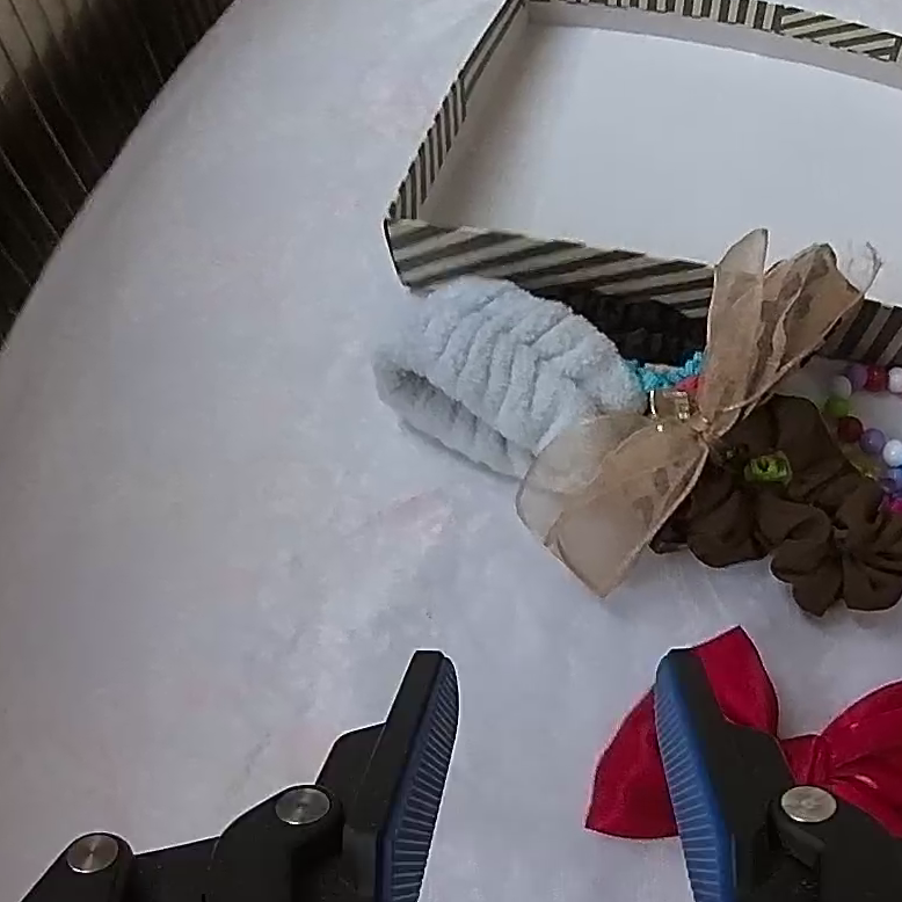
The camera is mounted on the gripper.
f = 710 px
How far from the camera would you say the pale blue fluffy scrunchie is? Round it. Approximately 8 inches.
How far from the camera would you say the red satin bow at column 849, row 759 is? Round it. Approximately 7 inches.
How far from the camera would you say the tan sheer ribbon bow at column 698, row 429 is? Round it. Approximately 8 inches.
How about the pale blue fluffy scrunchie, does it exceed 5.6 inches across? nope
